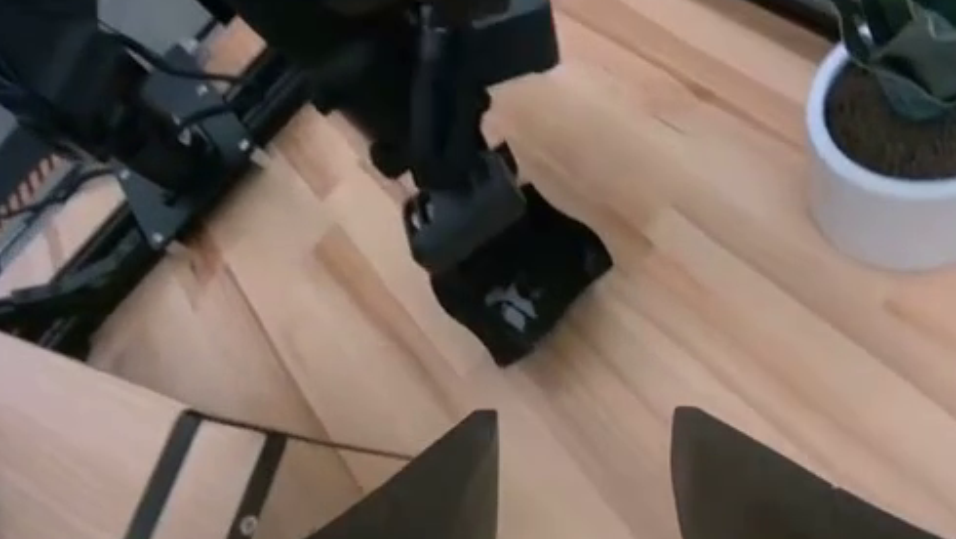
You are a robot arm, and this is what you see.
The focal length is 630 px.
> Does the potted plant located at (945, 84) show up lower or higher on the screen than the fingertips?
higher
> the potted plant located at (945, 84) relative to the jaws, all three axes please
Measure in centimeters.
right 13.8 cm, up 5.9 cm, forward 14.6 cm
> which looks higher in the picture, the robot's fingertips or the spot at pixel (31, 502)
the robot's fingertips
